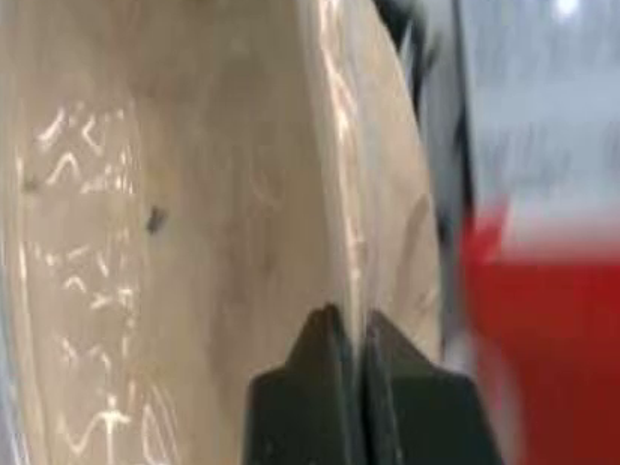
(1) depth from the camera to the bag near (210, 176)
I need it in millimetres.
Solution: Roughly 197 millimetres.
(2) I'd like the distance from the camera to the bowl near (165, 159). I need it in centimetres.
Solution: Roughly 20.2 centimetres.
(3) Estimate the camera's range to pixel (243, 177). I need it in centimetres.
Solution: Roughly 19.0 centimetres.
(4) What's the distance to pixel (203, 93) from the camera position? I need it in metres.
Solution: Roughly 0.195 metres.
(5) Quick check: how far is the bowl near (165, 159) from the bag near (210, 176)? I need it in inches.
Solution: Roughly 0.6 inches.
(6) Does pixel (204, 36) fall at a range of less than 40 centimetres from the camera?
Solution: Yes.
